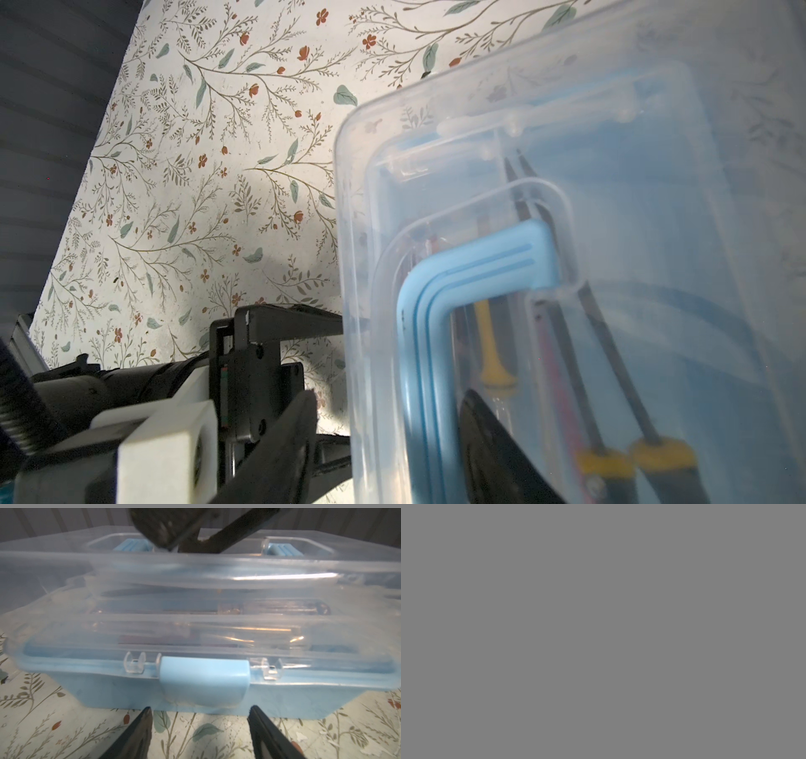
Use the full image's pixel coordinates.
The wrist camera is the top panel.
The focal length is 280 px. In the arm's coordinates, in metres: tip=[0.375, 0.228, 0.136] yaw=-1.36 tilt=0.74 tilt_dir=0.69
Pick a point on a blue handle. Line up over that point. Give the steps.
Blue handle: pixel (435, 305)
Spot straight below the gripper: (391, 402)
Error right in the picture ≈ 0.017 m
Error up in the picture ≈ 0.031 m
Picture right, in the arm's axes = (cos(yaw), sin(yaw)) = (cos(-1.36), sin(-1.36)) = (0.209, -0.978)
Picture up, in the arm's axes = (-sin(yaw), cos(yaw)) = (0.978, 0.209)
Move = error right · picture right + error up · picture up = 0.017 · (0.209, -0.978) + 0.031 · (0.978, 0.209) = (0.034, -0.010) m
Target = tip + move = (0.375, 0.228) + (0.034, -0.010) = (0.409, 0.218) m
Distance to move = √(0.034² + (-0.010)²) = 0.035 m
Already lined up (within 0.02 m)? 0.035 ≥ 0.02, so no
